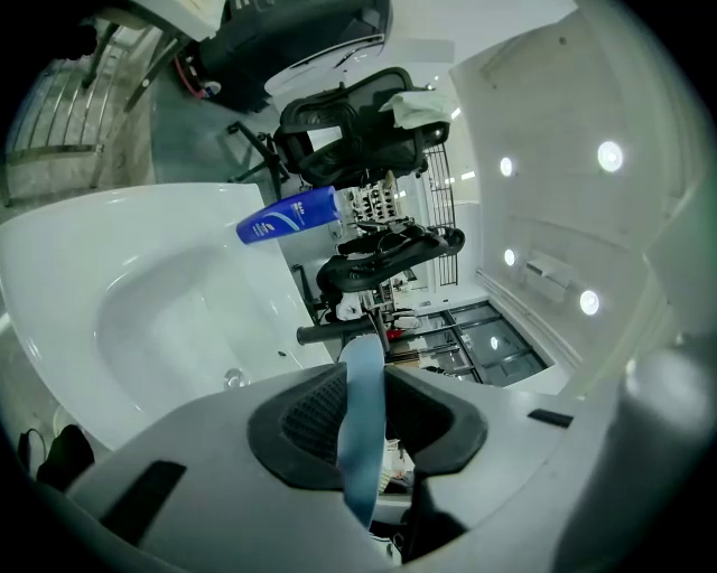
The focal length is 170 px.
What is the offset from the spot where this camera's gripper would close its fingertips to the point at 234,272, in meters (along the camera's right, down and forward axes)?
(-0.217, -0.072, 0.129)

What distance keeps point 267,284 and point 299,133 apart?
800mm

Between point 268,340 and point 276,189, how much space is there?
1.140 meters

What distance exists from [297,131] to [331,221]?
2.512ft

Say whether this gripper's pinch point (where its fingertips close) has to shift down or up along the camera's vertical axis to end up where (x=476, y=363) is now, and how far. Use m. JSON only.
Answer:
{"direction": "down", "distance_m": 2.045}

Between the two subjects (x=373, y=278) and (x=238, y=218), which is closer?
(x=238, y=218)

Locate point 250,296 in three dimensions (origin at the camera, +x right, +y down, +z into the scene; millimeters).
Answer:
(-199, 21, 268)

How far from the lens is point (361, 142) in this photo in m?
0.694

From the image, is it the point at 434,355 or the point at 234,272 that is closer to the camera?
the point at 234,272

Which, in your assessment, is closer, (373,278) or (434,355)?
(373,278)

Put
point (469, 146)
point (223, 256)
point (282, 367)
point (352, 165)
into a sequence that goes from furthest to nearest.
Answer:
point (469, 146)
point (352, 165)
point (282, 367)
point (223, 256)

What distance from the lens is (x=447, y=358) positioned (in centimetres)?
422.0

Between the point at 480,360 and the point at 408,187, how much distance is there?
5.535 metres

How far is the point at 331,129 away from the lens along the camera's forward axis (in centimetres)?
62.9

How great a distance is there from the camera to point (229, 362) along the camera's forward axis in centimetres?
20.6

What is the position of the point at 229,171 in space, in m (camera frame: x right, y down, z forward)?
(-0.743, -0.629, 0.694)

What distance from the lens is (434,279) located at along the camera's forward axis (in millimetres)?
6025

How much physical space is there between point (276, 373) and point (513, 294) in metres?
6.381

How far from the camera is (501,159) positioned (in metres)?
3.286

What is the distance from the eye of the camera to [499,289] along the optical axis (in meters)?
4.838

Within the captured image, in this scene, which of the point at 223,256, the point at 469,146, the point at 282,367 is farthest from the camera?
the point at 469,146

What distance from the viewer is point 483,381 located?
3.296m

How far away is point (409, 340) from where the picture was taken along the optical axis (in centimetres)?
495.6

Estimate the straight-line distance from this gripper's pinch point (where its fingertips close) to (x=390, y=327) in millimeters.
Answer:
5196

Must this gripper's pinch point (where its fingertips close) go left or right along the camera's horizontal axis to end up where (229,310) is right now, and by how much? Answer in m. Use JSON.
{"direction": "left", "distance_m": 0.216}

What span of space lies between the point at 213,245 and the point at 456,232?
1.013 metres

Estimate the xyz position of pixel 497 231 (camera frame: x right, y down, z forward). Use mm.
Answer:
(4546, -1781, 4647)
